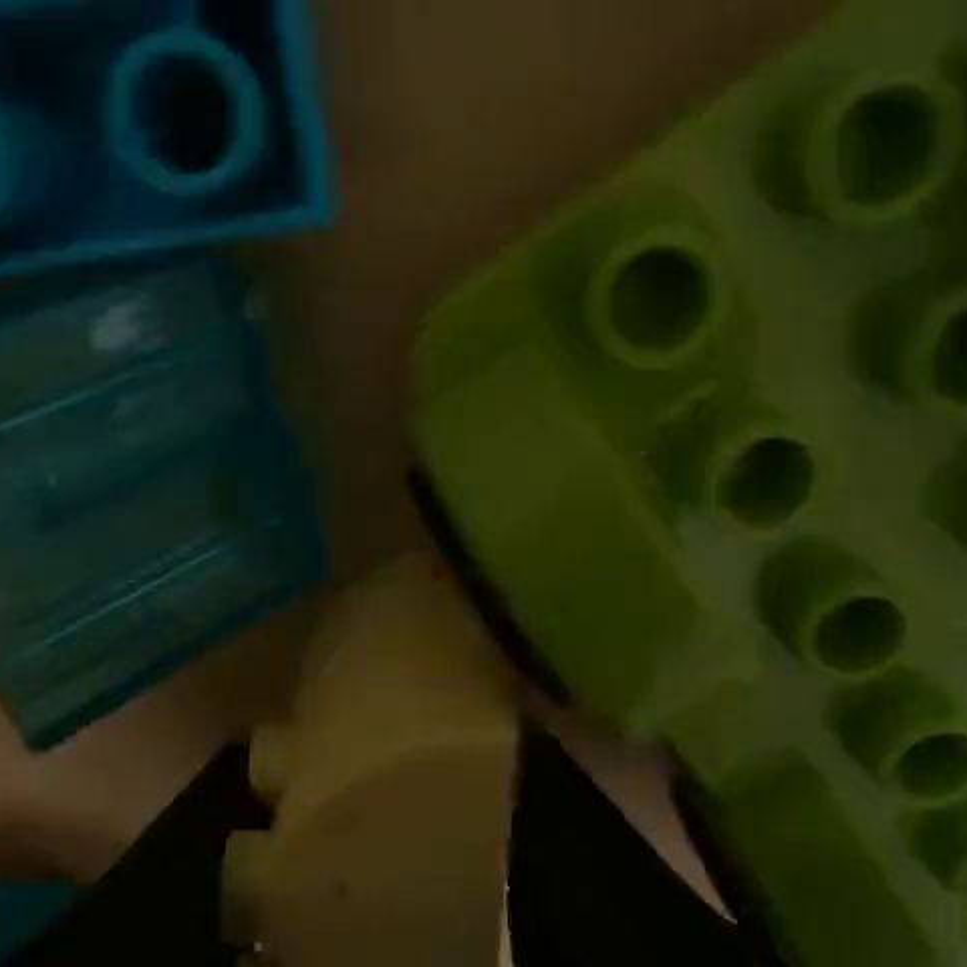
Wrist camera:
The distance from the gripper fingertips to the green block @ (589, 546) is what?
5.2 cm
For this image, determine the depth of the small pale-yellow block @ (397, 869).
6.5 cm
